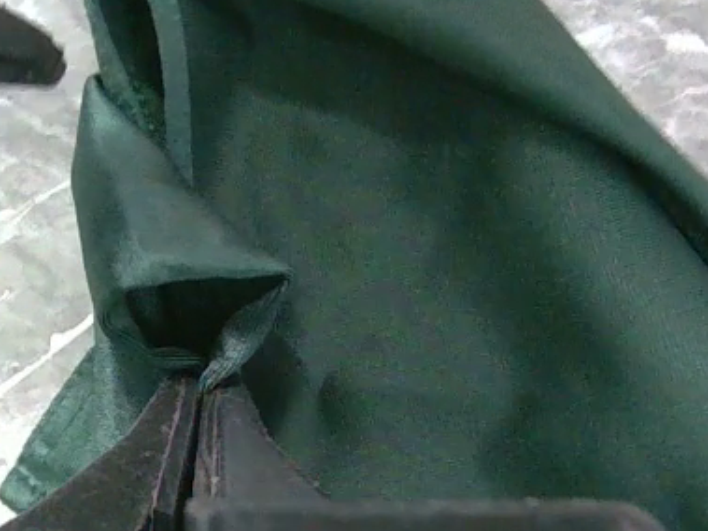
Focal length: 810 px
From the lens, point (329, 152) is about 17 centimetres away.
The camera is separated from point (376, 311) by 15 centimetres.
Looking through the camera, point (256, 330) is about 14 centimetres away.
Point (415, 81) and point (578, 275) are 5 centimetres apart.
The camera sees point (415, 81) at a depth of 16 centimetres.
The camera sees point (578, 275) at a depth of 14 centimetres.
